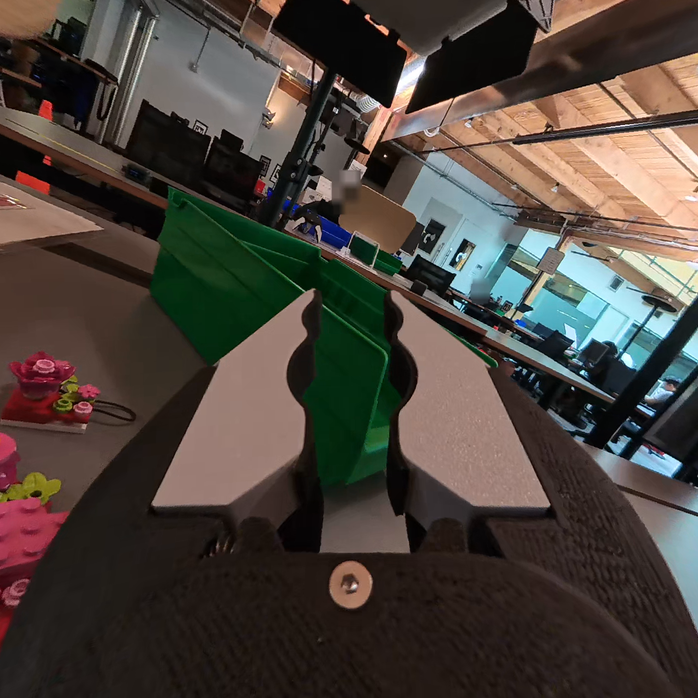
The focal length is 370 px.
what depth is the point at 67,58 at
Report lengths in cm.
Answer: 415.6 cm
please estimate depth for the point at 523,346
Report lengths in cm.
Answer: 272.3 cm
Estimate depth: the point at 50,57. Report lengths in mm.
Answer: 4189 mm
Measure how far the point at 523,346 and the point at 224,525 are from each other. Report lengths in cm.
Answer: 296.6 cm
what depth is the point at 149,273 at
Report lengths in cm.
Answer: 41.0 cm
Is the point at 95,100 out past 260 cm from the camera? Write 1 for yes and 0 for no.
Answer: 1
